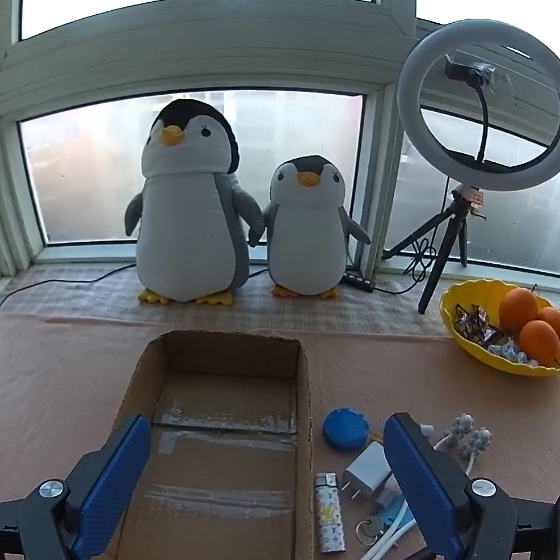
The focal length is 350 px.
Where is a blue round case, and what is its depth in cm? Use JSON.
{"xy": [345, 428], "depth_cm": 34.6}
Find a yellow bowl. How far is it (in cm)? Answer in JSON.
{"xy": [459, 320], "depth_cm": 44.7}
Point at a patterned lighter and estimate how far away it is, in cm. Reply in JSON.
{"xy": [328, 513], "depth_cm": 27.7}
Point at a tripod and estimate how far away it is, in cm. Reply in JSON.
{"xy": [460, 216], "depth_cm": 46.9}
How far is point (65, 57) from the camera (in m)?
0.35
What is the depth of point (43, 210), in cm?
59.0
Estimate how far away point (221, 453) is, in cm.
33.1
